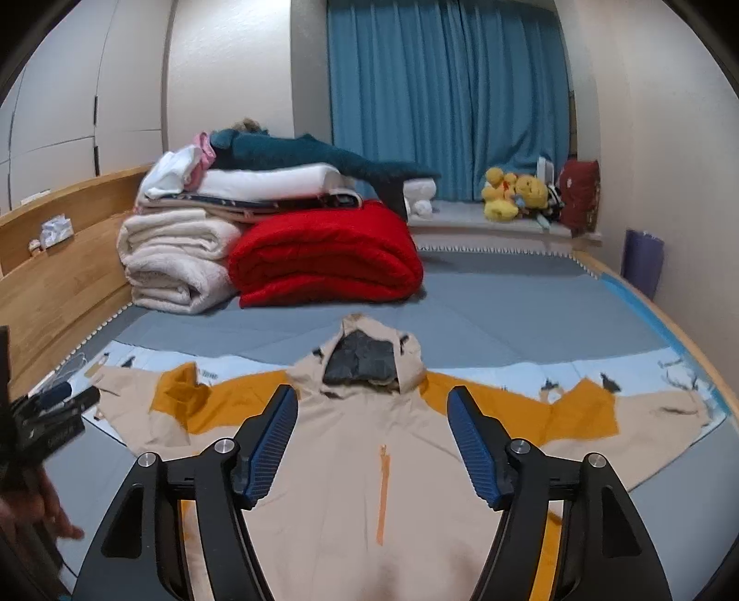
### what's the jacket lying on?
a bed with a grey sheet

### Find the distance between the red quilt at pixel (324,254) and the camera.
About 75.0 cm.

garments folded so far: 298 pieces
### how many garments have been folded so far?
298 pieces

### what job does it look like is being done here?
it looks like a jacket laid out flat is about to be folded.

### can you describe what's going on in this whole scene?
a beige and mustard jacket is spread out flat with its sleeves stretched to both sides, and black gripper fingers with blue pads are in front of it. behind it there's a pile of folded bedding, including a big red quilt and some white ones. at the back there are teal curtains and a ledge with some yellow plush toys.

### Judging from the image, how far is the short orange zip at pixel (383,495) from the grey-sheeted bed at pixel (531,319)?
About 61.1 cm.

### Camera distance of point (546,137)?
About 135.8 cm.

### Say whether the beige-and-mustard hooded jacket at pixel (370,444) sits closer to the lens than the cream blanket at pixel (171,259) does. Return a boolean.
True

